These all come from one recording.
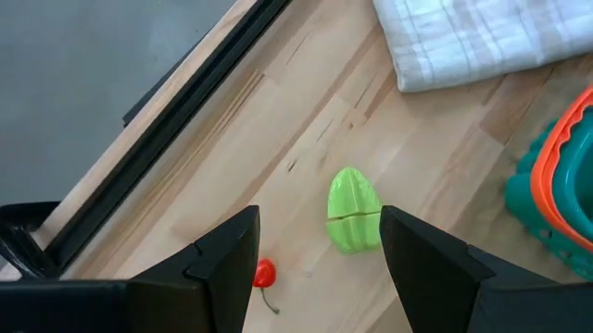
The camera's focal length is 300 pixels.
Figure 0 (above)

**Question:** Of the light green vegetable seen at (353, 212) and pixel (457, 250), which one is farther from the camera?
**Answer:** the light green vegetable seen at (353, 212)

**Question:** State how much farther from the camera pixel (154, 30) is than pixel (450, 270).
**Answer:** 1.159 metres

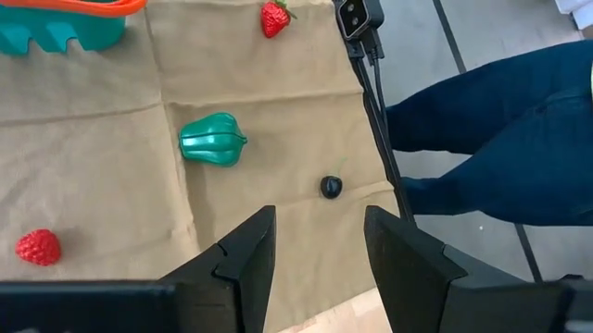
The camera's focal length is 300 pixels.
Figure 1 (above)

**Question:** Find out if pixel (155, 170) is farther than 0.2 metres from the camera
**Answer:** yes

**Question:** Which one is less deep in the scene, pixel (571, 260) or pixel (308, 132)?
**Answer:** pixel (308, 132)

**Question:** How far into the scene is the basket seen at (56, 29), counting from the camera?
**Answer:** 0.221 metres

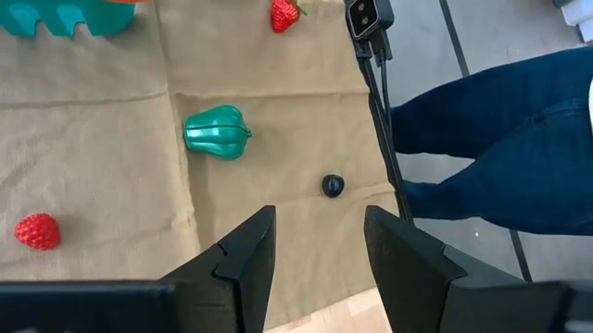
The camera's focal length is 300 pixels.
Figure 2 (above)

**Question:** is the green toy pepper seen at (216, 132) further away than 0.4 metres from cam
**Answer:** no

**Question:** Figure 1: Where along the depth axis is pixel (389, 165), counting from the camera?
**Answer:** 0.370 metres

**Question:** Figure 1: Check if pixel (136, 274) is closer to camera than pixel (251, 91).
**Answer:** yes

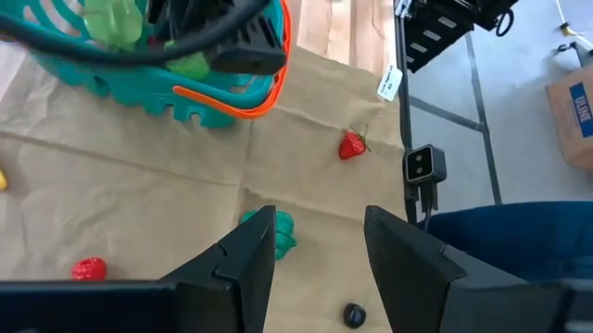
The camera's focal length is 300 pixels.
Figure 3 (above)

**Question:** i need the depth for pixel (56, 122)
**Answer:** 0.271 metres

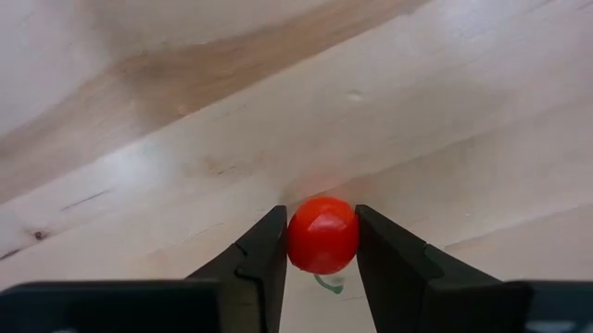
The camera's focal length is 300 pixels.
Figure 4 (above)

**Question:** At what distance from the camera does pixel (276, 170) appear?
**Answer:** 0.100 metres

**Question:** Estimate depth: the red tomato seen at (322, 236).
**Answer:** 0.094 metres

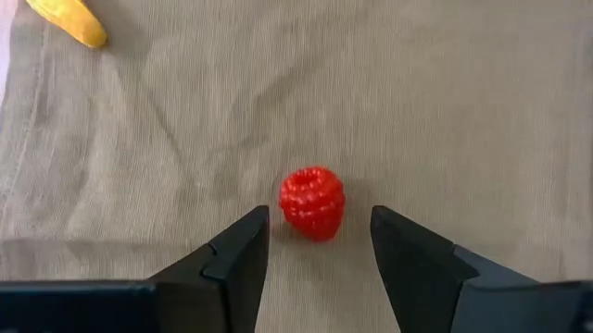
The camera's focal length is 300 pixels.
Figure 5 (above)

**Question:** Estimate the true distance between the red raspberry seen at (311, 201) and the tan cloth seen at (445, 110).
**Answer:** 0.069 metres

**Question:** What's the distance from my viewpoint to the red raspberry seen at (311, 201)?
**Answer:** 0.101 metres

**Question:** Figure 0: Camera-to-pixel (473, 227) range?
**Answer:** 0.300 metres

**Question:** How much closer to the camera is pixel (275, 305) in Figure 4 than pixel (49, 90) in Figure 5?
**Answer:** 0.030 metres

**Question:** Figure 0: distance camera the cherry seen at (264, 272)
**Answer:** 0.280 metres

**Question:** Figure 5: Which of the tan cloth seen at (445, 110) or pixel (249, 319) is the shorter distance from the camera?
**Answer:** pixel (249, 319)

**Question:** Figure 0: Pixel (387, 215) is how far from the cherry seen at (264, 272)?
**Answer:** 0.205 metres

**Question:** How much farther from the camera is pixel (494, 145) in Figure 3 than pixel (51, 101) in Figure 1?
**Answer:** 1.865 metres

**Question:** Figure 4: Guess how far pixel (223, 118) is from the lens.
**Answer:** 0.091 metres

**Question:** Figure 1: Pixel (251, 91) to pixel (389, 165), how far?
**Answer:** 0.187 metres

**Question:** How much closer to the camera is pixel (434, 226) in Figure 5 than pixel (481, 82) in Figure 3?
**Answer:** 2.210 metres

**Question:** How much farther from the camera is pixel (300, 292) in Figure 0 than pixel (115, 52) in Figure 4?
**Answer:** 0.202 metres

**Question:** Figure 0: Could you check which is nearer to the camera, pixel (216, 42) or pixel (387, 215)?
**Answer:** pixel (387, 215)

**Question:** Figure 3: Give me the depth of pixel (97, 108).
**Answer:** 0.289 metres

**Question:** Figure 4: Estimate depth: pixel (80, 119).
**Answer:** 0.092 metres

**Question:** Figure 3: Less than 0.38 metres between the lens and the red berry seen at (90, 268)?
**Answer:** yes

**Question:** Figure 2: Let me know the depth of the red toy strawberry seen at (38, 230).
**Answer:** 0.210 metres

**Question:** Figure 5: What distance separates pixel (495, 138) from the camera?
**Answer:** 0.124 metres

